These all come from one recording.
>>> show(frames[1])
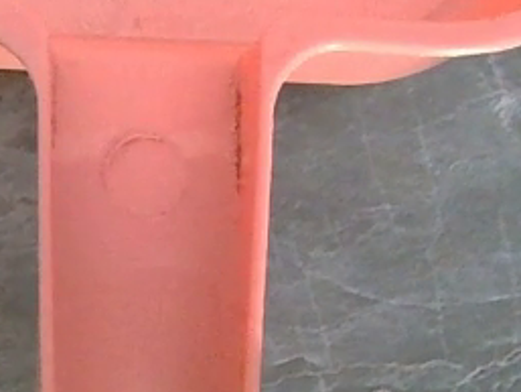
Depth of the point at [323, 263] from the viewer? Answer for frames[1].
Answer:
Measured from the camera, the point at [323, 263] is 0.142m away.
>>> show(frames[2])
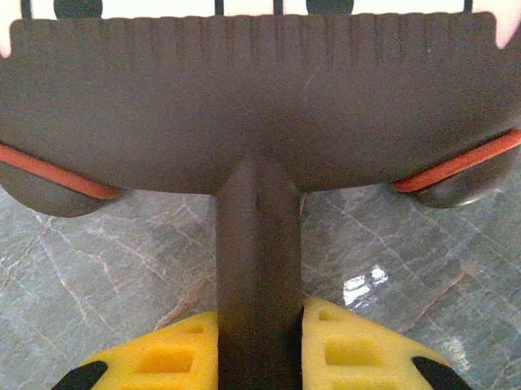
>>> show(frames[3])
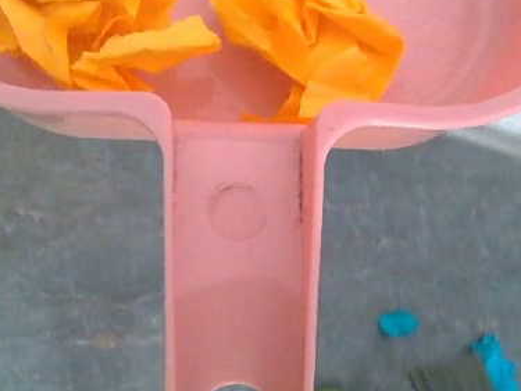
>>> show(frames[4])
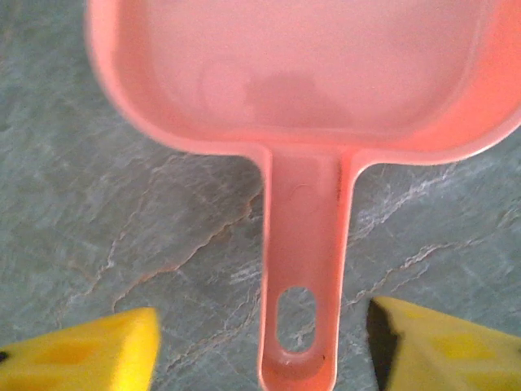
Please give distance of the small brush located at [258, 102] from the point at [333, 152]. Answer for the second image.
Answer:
As the crow flies, the small brush located at [258, 102] to the point at [333, 152] is 0.019m.
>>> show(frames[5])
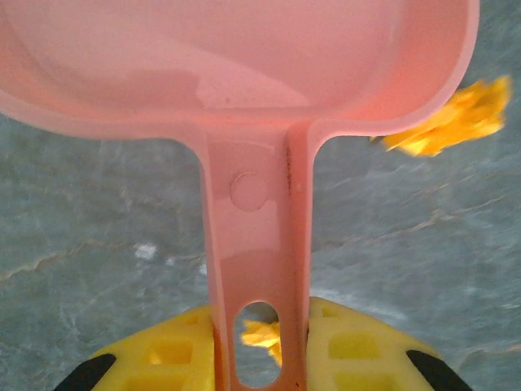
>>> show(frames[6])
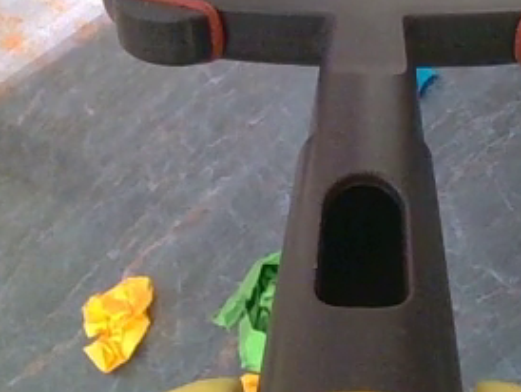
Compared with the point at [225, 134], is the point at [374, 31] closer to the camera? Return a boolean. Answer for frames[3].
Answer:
false
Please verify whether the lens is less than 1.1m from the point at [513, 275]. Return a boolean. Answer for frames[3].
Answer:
true
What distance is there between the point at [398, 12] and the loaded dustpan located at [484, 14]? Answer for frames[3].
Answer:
In the real scene, the point at [398, 12] and the loaded dustpan located at [484, 14] are separated by 0.019m, point to point.
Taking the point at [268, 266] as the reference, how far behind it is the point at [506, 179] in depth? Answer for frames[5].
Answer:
Relative to the point at [268, 266], the point at [506, 179] is further back by 0.093m.
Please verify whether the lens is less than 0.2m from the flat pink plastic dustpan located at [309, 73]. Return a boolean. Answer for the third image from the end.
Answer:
true
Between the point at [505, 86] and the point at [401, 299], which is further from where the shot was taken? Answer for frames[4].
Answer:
In terms of distance to the camera, between the point at [401, 299] and the point at [505, 86] the larger belongs to the point at [401, 299].
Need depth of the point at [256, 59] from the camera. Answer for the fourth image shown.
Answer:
The camera sees the point at [256, 59] at a depth of 0.121m.
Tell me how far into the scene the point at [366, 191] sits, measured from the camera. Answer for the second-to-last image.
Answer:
The camera is separated from the point at [366, 191] by 0.175m.
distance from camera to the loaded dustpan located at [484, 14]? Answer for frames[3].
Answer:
The loaded dustpan located at [484, 14] has a depth from the camera of 0.132m.
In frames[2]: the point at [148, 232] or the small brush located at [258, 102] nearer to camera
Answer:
Comparing the point at [148, 232] and the small brush located at [258, 102], the smaller distance from the camera belongs to the small brush located at [258, 102].
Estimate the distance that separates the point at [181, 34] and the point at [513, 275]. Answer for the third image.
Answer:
The estimated distance from the point at [513, 275] to the point at [181, 34] is 0.582m.
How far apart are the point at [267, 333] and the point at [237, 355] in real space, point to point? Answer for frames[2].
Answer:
A straight line from the point at [267, 333] to the point at [237, 355] would be 0.008m long.
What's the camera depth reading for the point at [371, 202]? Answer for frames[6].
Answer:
The point at [371, 202] sits 0.111m from the camera.
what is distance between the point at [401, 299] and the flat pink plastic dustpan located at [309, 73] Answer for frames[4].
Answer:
The actual distance between the point at [401, 299] and the flat pink plastic dustpan located at [309, 73] is close to 0.104m.
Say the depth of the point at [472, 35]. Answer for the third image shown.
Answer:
The distance between the lens and the point at [472, 35] is 0.132m.
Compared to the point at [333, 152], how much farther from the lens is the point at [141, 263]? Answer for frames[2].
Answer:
The point at [141, 263] is more remote from the camera than the point at [333, 152] by 0.021m.
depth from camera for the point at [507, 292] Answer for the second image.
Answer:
The depth of the point at [507, 292] is 0.098m.
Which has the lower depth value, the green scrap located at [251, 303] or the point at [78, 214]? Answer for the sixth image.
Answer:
Looking at the green scrap located at [251, 303] and the point at [78, 214], what sits nearer the lens is the green scrap located at [251, 303].
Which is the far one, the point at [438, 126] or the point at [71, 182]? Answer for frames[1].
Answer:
Comparing how far the point at [438, 126] and the point at [71, 182] are from the camera, the farther is the point at [438, 126].
